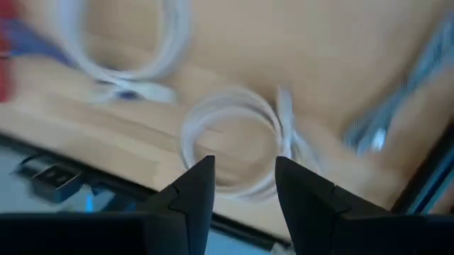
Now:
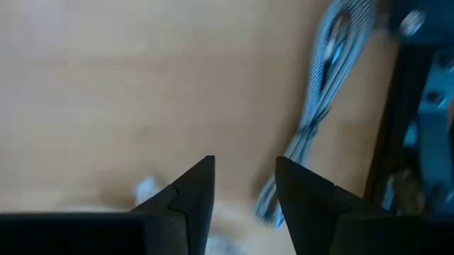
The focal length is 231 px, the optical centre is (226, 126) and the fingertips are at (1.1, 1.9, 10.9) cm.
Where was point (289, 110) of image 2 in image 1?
[406, 57]
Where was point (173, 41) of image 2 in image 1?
out of view
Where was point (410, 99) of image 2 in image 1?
out of view
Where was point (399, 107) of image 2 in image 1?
out of view
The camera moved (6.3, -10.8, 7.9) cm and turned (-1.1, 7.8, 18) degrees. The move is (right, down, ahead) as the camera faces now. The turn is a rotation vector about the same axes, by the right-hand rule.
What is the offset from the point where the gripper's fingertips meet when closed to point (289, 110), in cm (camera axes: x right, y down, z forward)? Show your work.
In image 1: (406, 57)
Lens distortion: small
Without the rotation = (406, 57) rotated by (1.1, -7.8, -18) degrees = (334, 14)
Parallax in y = 14 - 110 = -96 px
Pixels from centre = 14 - 126 = -112 px
Depth = (focal length × move down - pixels from centre × move ahead) / parallax = (231 × (-10.8) - (-112) × 7.9) / (-96) = (-2494.8 - (-884.8)) / (-96) = -1610 / (-96) = 16.8 cm
Right of the camera = (x - centre x) × depth / focal length = (289 - 226) × 16.8 / 231 = 4.6 cm
Down from the camera = (y - centre y) × depth / focal length = (110 - 126) × 16.8 / 231 = -1.2 cm
Offset = (right, down, depth) - fingertips = (4.6, -1.2, 16.8) - (1.1, 1.9, 10.9) = (3.5, -3.1, 5.9) cm
Between the fingers? no
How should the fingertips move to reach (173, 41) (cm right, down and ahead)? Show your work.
In image 1: out of view, so can't triangulate
Depth by eye ≈ 13.9 cm
Right of the camera = (x - centre x) × depth / focal length = (173 - 226) × 13.9 / 231 = -3.2 cm
Down from the camera = (y - centre y) × depth / focal length = (41 - 126) × 13.9 / 231 = -5.1 cm
Offset = (right, down, depth) - fingertips = (-3.2, -5.1, 13.9) - (1.1, 1.9, 10.9) = (-4.3, -7.0, 3.0) cm
Between the fingers? no
